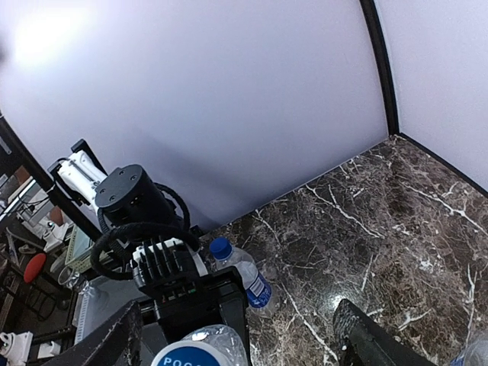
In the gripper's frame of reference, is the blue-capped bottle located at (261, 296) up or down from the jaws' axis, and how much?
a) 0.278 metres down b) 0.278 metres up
a)
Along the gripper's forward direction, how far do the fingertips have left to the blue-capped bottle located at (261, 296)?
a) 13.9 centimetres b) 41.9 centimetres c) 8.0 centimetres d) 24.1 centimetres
d)
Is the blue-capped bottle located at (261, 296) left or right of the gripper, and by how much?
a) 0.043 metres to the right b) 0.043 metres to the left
a)
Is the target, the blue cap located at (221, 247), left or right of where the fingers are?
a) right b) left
b)
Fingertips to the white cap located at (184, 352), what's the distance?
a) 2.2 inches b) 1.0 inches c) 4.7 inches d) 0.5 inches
b)
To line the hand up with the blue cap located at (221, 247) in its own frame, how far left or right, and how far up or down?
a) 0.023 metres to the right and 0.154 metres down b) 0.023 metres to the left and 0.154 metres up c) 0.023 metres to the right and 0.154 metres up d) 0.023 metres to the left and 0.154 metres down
d)
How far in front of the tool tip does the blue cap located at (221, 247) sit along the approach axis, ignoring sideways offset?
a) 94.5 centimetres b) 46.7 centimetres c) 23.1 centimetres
c)
